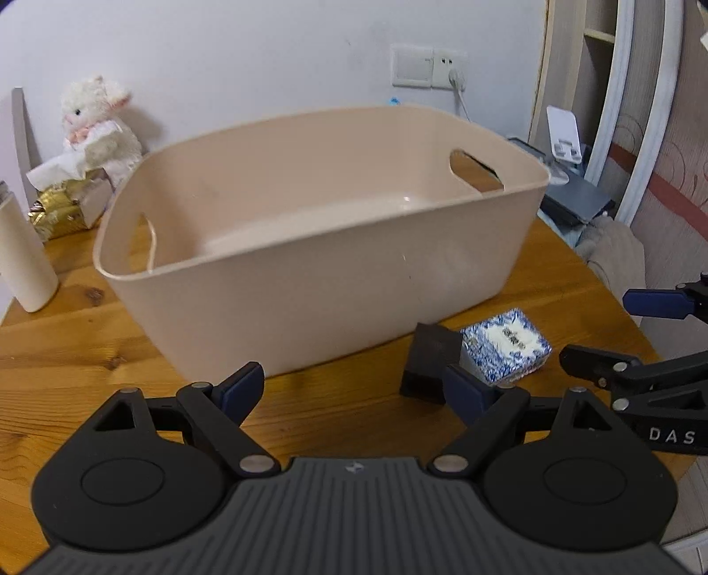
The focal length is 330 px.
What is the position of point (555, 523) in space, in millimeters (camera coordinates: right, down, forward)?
(34, 40, 37)

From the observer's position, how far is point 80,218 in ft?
1.154

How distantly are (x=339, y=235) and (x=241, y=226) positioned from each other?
8.82 inches

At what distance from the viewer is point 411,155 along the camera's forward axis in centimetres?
33.8

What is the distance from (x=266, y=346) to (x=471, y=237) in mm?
130

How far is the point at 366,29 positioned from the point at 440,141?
385mm

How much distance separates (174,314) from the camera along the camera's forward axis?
0.435ft

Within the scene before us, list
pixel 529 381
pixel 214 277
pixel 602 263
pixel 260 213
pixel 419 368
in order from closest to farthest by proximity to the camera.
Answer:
1. pixel 214 277
2. pixel 419 368
3. pixel 529 381
4. pixel 260 213
5. pixel 602 263

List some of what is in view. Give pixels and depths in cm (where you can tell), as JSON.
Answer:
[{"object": "blue-and-white patterned box", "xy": [509, 345], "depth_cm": 20.8}, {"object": "white plush toy", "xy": [98, 128], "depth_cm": 36.8}, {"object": "cream flask", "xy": [22, 261]}, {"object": "small black box", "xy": [432, 354], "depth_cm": 19.5}, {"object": "wooden table", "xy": [89, 363], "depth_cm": 21.3}, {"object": "beige plastic basket", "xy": [319, 274], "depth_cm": 14.9}]

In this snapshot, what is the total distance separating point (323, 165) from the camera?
323 mm

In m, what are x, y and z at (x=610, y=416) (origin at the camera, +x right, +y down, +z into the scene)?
(0.071, 0.036, 0.066)

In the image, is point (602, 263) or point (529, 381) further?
point (602, 263)

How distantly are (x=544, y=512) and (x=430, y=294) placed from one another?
16.6cm

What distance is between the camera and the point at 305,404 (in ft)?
0.666

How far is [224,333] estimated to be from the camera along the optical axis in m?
0.153

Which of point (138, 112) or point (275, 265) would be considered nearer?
point (275, 265)

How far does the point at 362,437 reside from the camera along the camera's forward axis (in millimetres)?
187

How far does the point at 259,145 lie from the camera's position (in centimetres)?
28.4
